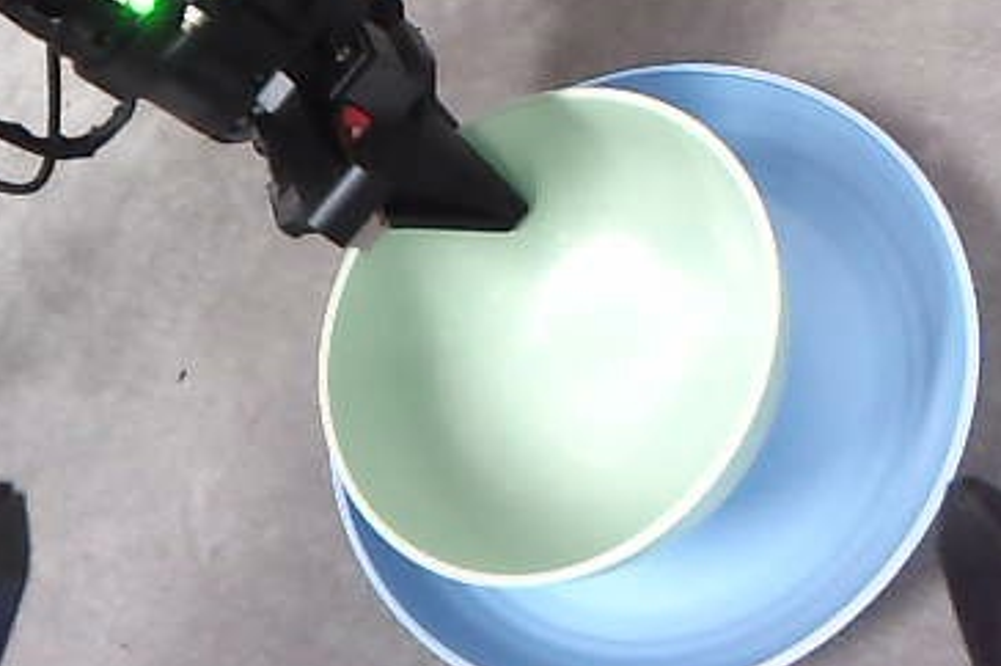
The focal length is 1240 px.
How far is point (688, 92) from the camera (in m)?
0.396
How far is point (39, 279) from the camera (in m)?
0.530
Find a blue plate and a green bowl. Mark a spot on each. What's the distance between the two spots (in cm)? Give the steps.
Blue plate: pixel (757, 584), depth ≈ 33.3 cm
Green bowl: pixel (551, 392), depth ≈ 38.0 cm
Gap in the image plane ≈ 6.9 cm
Depth gap = 38.0 − 33.3 = 4.7 cm
Straight-line distance = √(gap in the image plane² + depth gap²) = √(6.9² + 4.7²) = 8.3 cm
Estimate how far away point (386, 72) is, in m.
0.320
